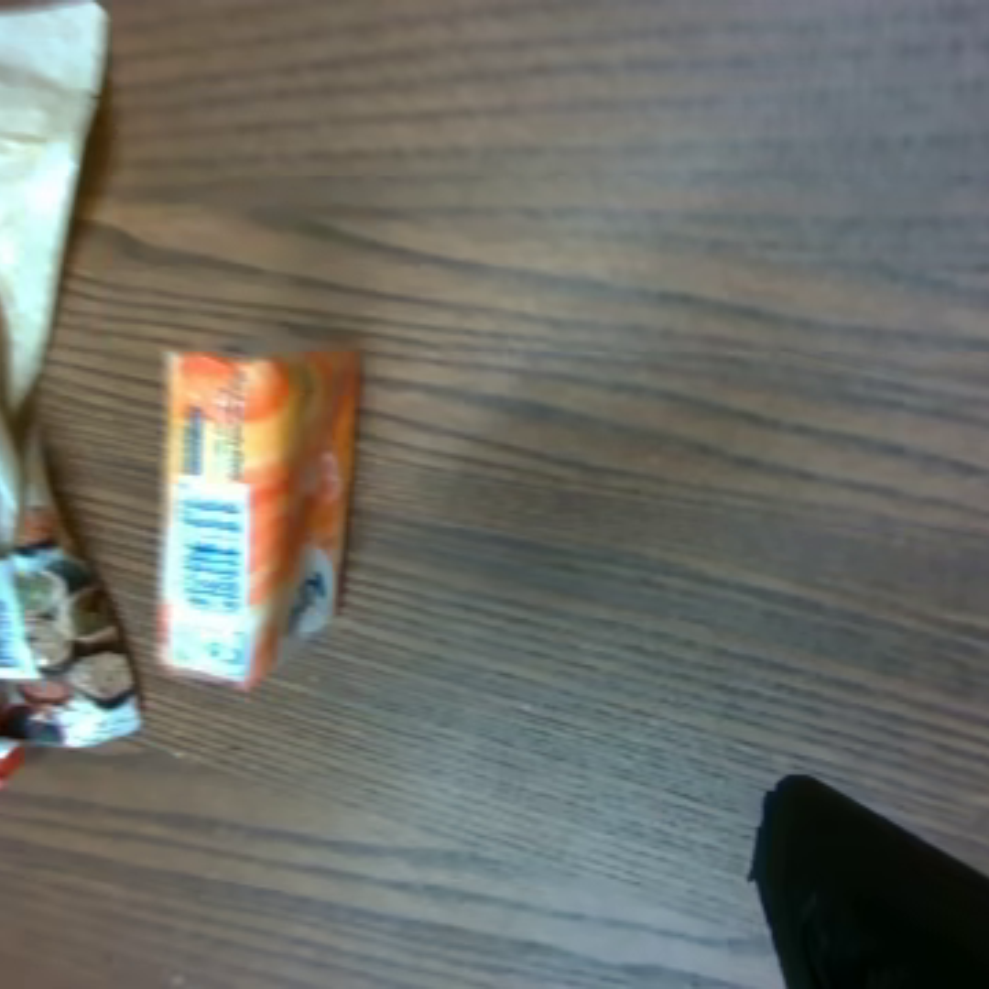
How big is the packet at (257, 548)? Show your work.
Physical size: about 7.2 cm
Edges: (253, 683), (263, 356)
Apparent size = sqrt((263 - 253)^2 + (683 - 356)^2) = 327 px
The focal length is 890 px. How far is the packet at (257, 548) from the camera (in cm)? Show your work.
Distance from the camera = focal length * physical size / apparent size = 890 * 7.2 / 327 = 19.6 cm
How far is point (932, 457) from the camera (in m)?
0.19
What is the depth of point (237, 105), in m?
0.23
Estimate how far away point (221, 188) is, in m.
0.23
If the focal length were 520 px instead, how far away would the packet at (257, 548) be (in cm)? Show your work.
Distance from the camera = focal length * physical size / apparent size = 520 * 7.2 / 327 = 11.4 cm
